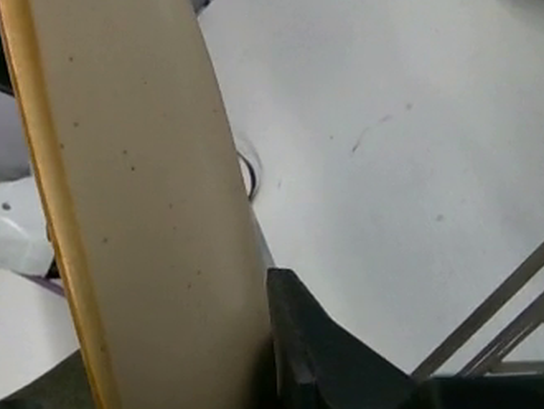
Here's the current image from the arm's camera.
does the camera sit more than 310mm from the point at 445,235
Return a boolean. True
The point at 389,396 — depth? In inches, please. About 3.0in from the camera.
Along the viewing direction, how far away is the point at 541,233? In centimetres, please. 41.9cm or so.
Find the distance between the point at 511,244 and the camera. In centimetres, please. The depth is 43.1cm.
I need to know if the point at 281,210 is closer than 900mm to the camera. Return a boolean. True
